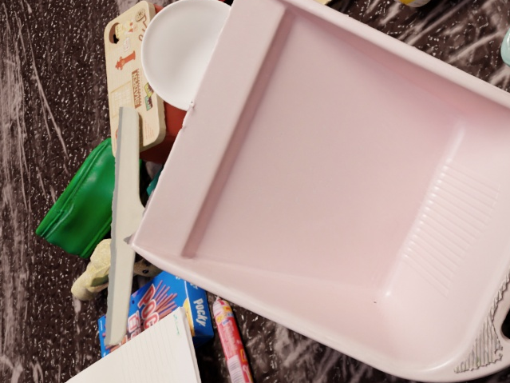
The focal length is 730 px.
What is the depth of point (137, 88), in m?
0.79
